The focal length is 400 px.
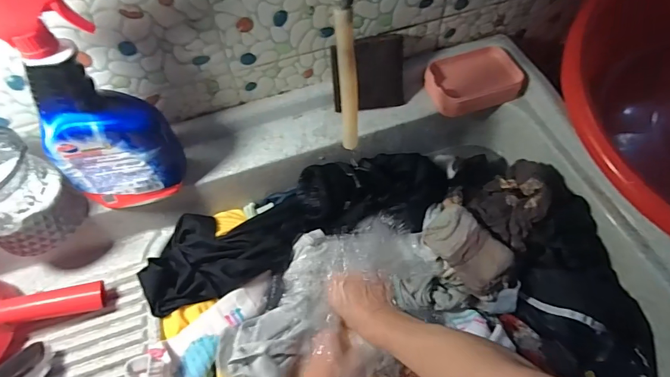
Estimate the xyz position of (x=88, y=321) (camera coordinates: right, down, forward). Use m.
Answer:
(-0.313, 0.169, 0.513)

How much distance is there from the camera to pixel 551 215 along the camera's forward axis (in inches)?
19.13

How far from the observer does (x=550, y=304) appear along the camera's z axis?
18.86 inches

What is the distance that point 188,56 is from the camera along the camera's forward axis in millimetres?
484

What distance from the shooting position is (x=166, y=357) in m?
0.461

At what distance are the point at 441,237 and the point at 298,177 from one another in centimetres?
22.0

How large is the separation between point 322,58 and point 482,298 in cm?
38.0

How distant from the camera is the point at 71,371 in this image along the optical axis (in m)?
0.475

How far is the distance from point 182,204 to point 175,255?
0.072 metres

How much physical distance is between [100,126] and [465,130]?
0.495m

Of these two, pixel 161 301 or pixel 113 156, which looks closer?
pixel 113 156

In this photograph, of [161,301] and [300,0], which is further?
[161,301]

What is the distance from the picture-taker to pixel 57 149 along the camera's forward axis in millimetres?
432

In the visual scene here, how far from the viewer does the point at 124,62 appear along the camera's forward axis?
46.5 centimetres

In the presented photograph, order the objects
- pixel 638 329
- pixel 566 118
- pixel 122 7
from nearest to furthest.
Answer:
1. pixel 122 7
2. pixel 638 329
3. pixel 566 118

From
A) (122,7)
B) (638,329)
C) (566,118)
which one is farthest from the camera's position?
(566,118)

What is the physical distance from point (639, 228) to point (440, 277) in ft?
0.758

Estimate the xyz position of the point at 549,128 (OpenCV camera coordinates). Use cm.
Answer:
(29.1, -8.1, 54.8)

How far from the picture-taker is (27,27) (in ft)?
1.120

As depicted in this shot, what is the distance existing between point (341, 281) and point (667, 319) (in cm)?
36.5

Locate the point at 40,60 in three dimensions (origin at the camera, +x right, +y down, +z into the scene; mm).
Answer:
(-260, -113, 357)

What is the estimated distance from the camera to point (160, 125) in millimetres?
463

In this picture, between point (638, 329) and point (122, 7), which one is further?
point (638, 329)
